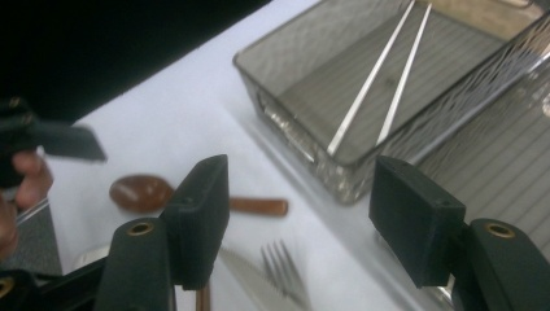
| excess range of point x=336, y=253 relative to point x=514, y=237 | 16.5 cm |
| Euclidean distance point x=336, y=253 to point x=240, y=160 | 13.0 cm |
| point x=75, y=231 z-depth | 28.9 cm |
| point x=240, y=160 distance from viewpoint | 29.1 cm |
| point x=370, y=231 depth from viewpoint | 22.9 cm |
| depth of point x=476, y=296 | 6.0 cm |
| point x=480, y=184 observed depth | 22.8 cm |
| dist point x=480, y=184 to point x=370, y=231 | 9.7 cm |
